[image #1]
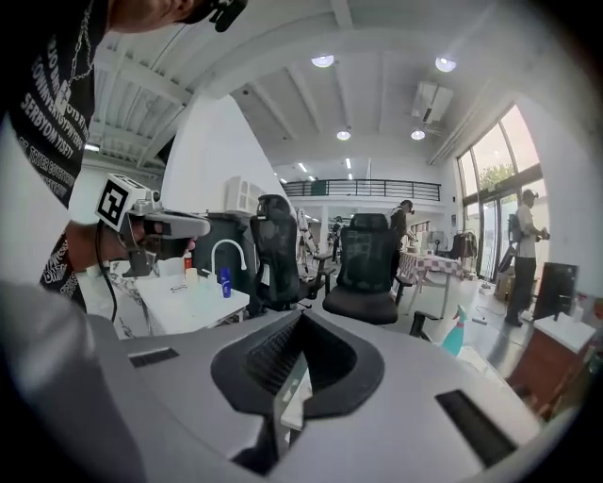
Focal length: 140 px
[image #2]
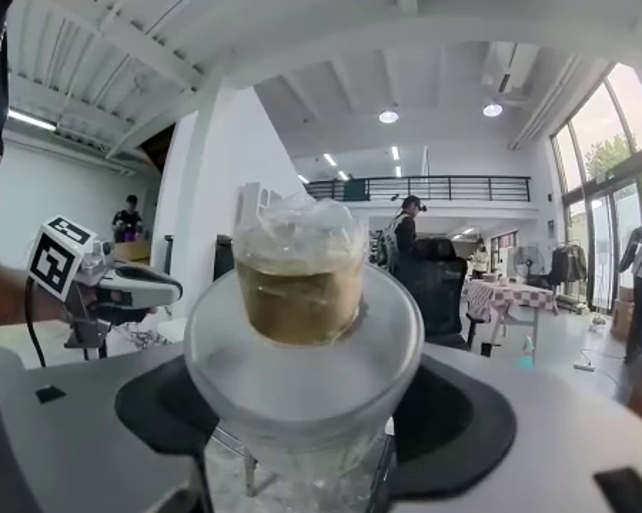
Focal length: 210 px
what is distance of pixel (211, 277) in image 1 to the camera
0.83 m

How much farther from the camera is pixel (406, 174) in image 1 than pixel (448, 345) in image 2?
3.81 m

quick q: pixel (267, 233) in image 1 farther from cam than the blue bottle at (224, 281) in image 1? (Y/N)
Y

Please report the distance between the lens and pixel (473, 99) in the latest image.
4.54 m

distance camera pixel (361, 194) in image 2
6.82 m

